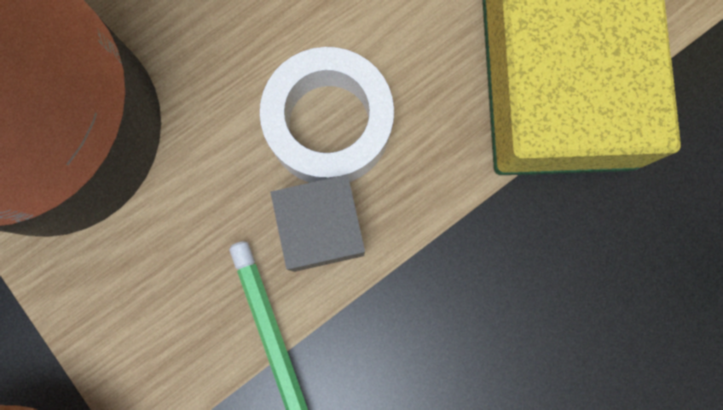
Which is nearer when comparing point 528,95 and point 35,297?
point 528,95

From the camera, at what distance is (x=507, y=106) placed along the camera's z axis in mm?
222

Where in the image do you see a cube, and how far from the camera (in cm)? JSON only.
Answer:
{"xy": [317, 224], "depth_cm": 21.9}

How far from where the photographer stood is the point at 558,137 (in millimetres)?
215

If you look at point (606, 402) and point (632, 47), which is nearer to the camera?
point (632, 47)

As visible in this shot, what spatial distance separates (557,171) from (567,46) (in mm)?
49

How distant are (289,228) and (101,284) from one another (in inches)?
3.26

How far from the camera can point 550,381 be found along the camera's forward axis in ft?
0.792

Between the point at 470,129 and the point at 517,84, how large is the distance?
0.038 meters

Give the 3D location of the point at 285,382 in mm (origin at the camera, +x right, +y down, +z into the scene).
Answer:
(-28, 65, 231)

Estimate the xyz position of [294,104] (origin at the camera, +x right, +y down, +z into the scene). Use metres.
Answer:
(-0.027, -0.040, 0.252)

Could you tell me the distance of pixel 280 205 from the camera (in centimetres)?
21.9

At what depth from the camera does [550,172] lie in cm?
24.7

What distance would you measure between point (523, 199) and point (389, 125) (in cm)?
6.3

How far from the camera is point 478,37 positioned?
257 millimetres

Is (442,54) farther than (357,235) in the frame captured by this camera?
Yes

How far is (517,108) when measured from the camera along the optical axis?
0.216m

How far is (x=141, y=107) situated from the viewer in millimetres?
228
